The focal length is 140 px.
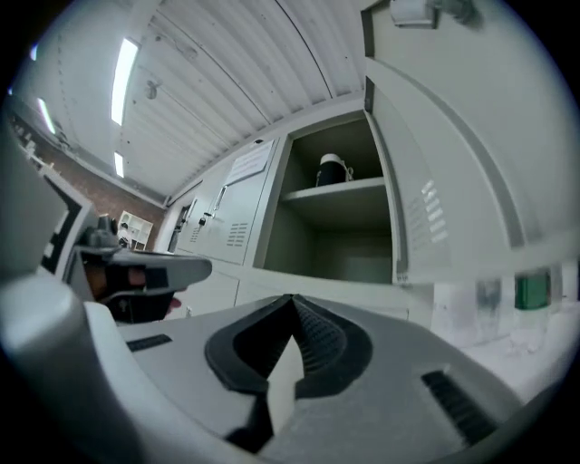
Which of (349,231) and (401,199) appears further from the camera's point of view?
(349,231)

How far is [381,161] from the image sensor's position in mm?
203

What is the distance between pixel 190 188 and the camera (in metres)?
2.543

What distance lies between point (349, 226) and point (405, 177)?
1.156 ft

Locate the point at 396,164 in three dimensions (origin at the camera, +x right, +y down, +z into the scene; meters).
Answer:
(0.167, -0.103, 0.174)

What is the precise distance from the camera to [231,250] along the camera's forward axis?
1.045 ft

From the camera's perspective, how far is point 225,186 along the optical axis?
0.477 m

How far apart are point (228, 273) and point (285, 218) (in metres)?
0.213

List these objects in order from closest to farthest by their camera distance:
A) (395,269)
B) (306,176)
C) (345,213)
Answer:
1. (395,269)
2. (345,213)
3. (306,176)

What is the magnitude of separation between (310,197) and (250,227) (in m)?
0.164

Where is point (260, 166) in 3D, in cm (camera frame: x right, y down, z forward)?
(-9.3, -19.1, 38.8)

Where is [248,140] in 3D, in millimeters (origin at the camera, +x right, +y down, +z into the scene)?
(-524, -1088, 1477)

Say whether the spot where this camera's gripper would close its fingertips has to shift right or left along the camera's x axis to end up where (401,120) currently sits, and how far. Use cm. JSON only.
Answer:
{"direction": "right", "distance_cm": 15.7}

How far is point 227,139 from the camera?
1571 millimetres

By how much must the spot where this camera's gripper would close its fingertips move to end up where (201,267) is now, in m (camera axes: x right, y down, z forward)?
(-0.096, -0.008, 0.032)

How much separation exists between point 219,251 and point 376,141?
0.453m

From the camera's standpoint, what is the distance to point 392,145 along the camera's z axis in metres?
0.176

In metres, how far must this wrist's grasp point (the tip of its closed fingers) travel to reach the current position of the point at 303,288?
0.101

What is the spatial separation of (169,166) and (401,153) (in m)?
3.543

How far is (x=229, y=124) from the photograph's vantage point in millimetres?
1355

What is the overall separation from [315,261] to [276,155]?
0.465 meters

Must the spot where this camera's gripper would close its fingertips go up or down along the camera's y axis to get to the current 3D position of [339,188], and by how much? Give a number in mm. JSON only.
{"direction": "up", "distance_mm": 145}

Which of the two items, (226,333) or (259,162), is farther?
(259,162)

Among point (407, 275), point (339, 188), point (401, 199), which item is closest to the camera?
point (407, 275)

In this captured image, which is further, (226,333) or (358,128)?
(358,128)

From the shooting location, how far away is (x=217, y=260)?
0.337 meters

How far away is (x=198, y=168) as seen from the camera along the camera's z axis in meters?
2.199
